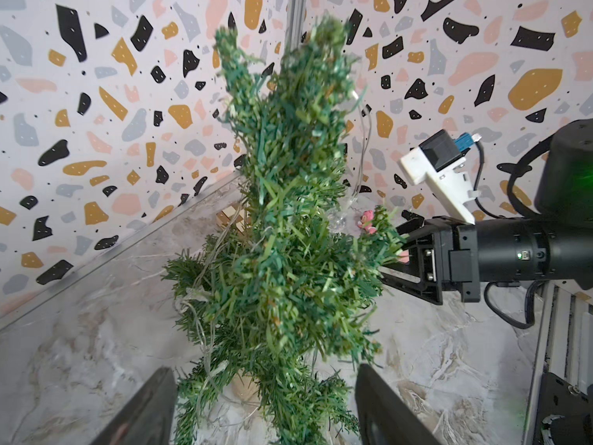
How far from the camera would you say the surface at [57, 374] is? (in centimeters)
35.3 centimeters
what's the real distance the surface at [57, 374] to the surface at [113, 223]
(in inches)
10.2 inches
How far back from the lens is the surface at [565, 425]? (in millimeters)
411 millimeters
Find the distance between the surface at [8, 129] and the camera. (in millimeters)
307 millimeters
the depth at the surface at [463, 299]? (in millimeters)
250 millimeters
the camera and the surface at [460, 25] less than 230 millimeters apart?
no
